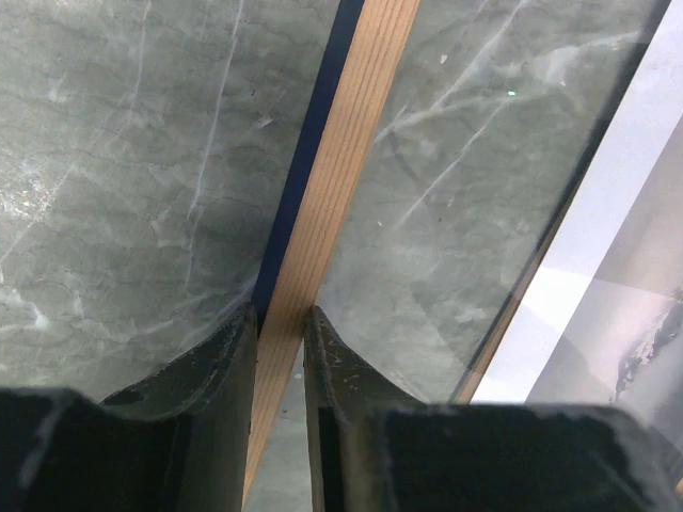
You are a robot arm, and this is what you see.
Q1. What's the z-distance of the surface at [592, 59] from the camera? (in cm)
A1. 17.4 cm

Q2. From this vantage point, how far off is the surface at [645, 73]? (in cm)
A2. 18.4 cm

Q3. What depth would a depth sensor at the camera report for the surface at [177, 67]? (in cm)
A3. 12.3 cm

Q4. What is the Euclidean distance between the surface at [645, 73] and the surface at [52, 94]? (in cm)
A4. 20.4 cm

Q5. Tell me how far into the scene the surface at [682, 435] sits, measured from the camera. (in cm)
A5. 31.9 cm

Q6. dist the surface at [46, 148] to the surface at [682, 435]? (in cm)
A6. 39.2 cm

Q7. What is the direct line distance between the surface at [224, 353] and the surface at [177, 67]? (in cm)
A7. 7.9 cm

